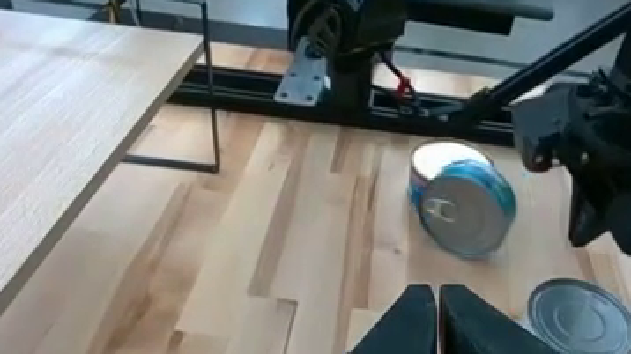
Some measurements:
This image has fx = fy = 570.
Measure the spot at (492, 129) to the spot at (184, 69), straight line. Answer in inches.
roughly 14.7 inches
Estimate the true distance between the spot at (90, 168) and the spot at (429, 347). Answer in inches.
roughly 12.7 inches
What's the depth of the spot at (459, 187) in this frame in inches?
roughly 19.7 inches
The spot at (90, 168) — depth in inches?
roughly 14.2 inches
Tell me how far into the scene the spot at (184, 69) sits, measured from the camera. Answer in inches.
roughly 19.0 inches
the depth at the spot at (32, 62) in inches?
roughly 18.4 inches
